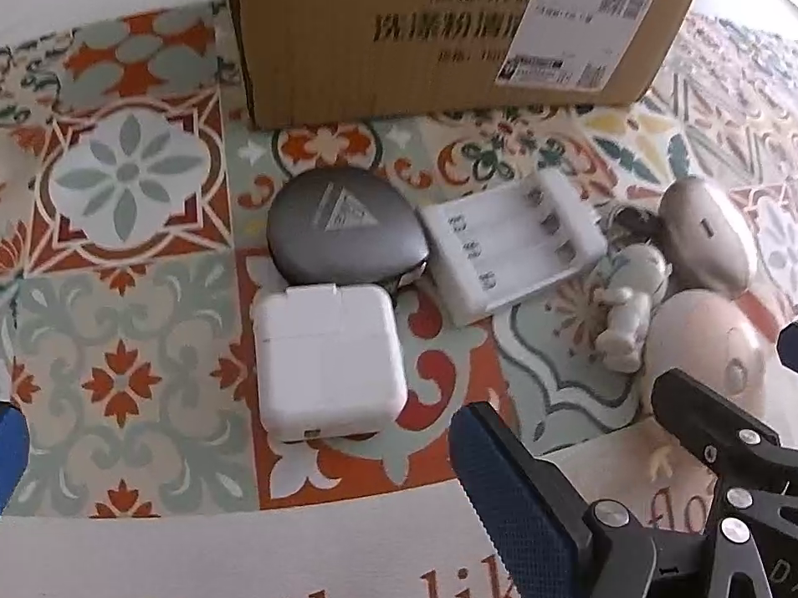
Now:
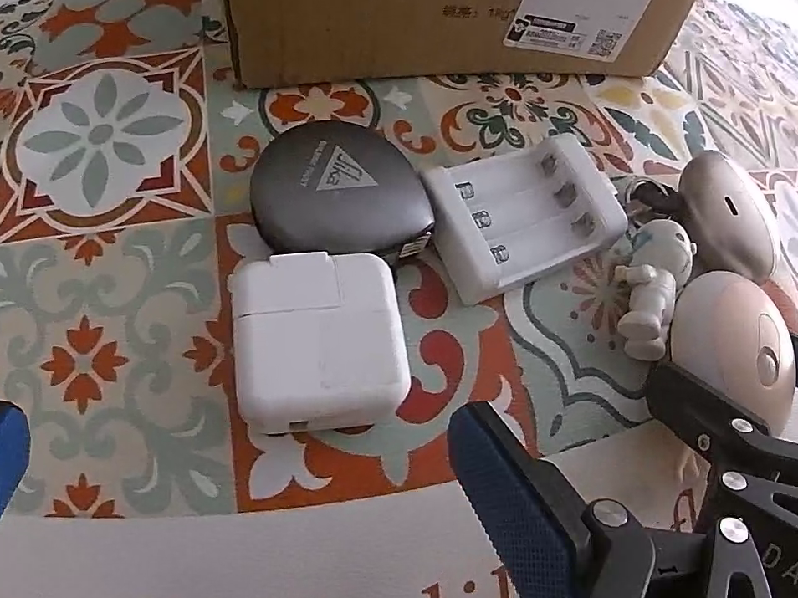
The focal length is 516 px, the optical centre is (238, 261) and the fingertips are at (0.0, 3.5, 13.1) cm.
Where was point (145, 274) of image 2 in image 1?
[174, 303]
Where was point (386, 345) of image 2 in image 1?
[386, 364]
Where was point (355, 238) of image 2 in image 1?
[359, 271]
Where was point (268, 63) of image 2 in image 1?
[279, 105]
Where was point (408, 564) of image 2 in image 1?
[410, 554]
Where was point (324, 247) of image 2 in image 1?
[332, 279]
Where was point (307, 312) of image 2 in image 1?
[318, 337]
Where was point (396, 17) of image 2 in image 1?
[395, 64]
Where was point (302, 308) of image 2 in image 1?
[313, 333]
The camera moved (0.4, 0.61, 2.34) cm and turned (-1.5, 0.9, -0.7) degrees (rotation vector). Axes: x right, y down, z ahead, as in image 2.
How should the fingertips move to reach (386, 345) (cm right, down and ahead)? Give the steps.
Same point in image 1: (386, 364)
Lens distortion: too large to triangulate
Depth ≈ 12.7 cm
Right of the camera ≈ 3.8 cm
Down from the camera ≈ 2.1 cm
From the fingertips = (right, down, depth) - fingertips = (3.8, 2.1, 12.7) - (0.0, 3.5, 13.1) = (3.8, -1.4, -0.4) cm
Between the fingers? maybe
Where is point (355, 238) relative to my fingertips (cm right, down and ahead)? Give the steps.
Same point in image 1: (359, 271)
Lens distortion: small
Corrected for the turn = (359, 271) rotated by (1.5, -0.9, 0.7) degrees = (350, 259)
Disparity in y = 259 - 238 = 21 px
Pixels from centre = 259 - 261 = -2 px
Depth = (focal length × move down - pixels from centre × move ahead) / disparity = (516 × 0.61 - (-2) × 2.34) / 21 = (314.76 - (-4.68)) / 21 = 319.44 / 21 = 15.2 cm
Right of the camera = (x - centre x) × depth / focal length = (355 - 238) × 15.2 / 516 = 3.4 cm
Down from the camera = (y - centre y) × depth / focal length = (238 - 261) × 15.2 / 516 = -0.7 cm
From the fingertips = (right, down, depth) - fingertips = (3.4, -0.7, 15.2) - (0.0, 3.5, 13.1) = (3.4, -4.2, 2.1) cm
Between the fingers? no
